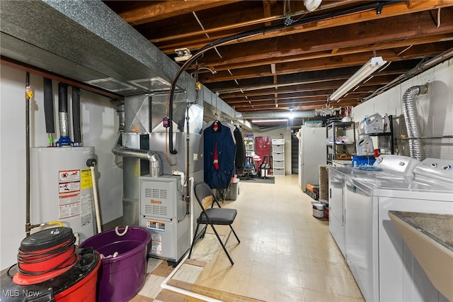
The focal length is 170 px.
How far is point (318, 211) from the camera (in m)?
3.18
